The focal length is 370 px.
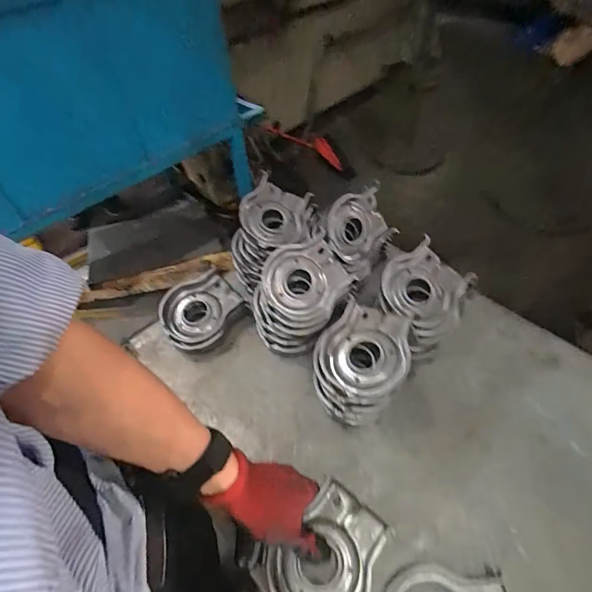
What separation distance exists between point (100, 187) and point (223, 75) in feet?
1.436

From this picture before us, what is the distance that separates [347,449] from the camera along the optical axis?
1.509ft

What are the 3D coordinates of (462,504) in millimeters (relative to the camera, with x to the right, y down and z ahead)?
(189, 237, 422)

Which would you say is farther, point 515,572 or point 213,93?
point 213,93

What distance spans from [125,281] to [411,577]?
126.0cm

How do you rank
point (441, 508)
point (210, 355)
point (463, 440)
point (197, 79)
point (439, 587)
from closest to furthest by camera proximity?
point (439, 587) → point (441, 508) → point (463, 440) → point (210, 355) → point (197, 79)

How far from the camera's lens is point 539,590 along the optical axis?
36.8 cm

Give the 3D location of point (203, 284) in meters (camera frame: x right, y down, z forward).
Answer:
(-0.152, -0.019, 0.601)

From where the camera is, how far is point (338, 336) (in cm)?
47.3

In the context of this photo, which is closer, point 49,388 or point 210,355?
point 49,388

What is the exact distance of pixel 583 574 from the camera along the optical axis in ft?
1.220

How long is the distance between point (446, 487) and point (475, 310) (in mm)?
255

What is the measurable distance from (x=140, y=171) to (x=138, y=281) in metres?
0.453

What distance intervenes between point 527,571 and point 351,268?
1.347 ft

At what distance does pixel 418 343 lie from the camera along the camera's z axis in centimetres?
49.8

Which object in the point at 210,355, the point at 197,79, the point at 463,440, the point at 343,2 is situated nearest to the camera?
the point at 463,440

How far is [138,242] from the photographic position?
1462 mm

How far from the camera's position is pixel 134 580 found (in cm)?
27.3

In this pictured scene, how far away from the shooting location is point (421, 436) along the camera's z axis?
0.469 metres

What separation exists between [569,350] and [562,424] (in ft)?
0.397

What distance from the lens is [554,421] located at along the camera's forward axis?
472mm

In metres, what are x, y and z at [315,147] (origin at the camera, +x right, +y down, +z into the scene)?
(0.125, -0.936, 2.297)
